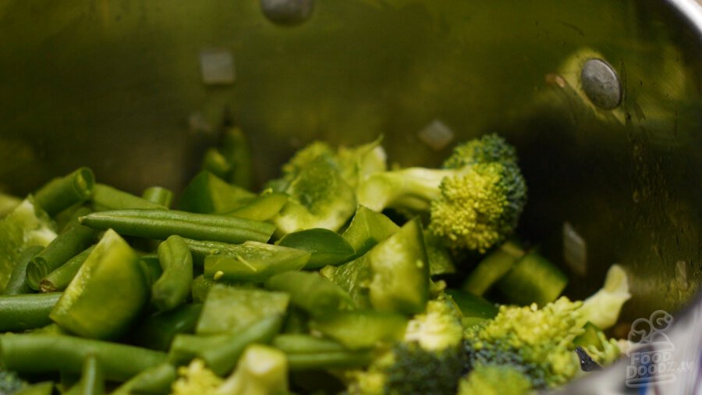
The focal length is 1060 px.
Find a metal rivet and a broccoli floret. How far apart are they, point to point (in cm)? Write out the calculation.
Metal rivet: pixel (601, 84), depth ~ 29.4 cm
Broccoli floret: pixel (458, 193), depth ~ 30.6 cm
Gap across the image ~ 4.9 cm
Depth gap = 30.6 - 29.4 = 1.2 cm
Distance = sqrt(gap across the image**2 + depth gap**2) = sqrt(4.9**2 + 1.2**2) = 5.0 cm
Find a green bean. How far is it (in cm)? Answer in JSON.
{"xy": [180, 225], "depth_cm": 28.0}
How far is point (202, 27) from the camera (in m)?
0.330
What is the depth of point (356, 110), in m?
0.349
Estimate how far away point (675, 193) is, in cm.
27.9
